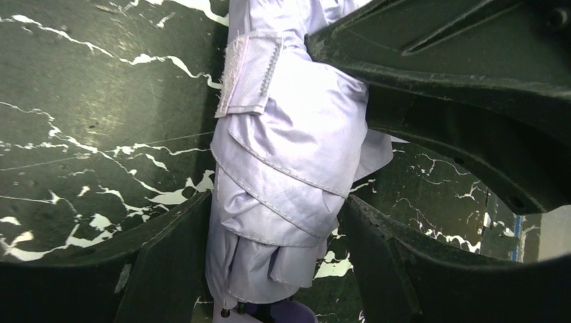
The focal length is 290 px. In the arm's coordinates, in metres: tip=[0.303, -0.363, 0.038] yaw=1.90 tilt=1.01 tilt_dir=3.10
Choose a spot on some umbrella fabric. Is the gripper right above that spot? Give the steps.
Umbrella fabric: pixel (296, 147)
Where the gripper would land: (275, 198)
Error right in the image: about -0.016 m (measured in the arm's xy plane; from this camera angle, the point appears right of the landing spot)
Error up in the image: about 0.022 m
Image right, in the arm's axes = (cos(yaw), sin(yaw)) = (cos(1.90), sin(1.90)) = (-0.323, 0.946)
Image up, in the arm's axes = (-sin(yaw), cos(yaw)) = (-0.946, -0.323)
Move = error right * image right + error up * image up = -0.016 * (-0.323, 0.946) + 0.022 * (-0.946, -0.323) = (-0.016, -0.022) m
Goal = tip + move = (0.303, -0.363) + (-0.016, -0.022) = (0.287, -0.385) m
Length of the move = sqrt((-0.016)^2 + (-0.022)^2) = 0.027 m
Lined up (within 0.02 m)? 0.027 >= 0.02, so no
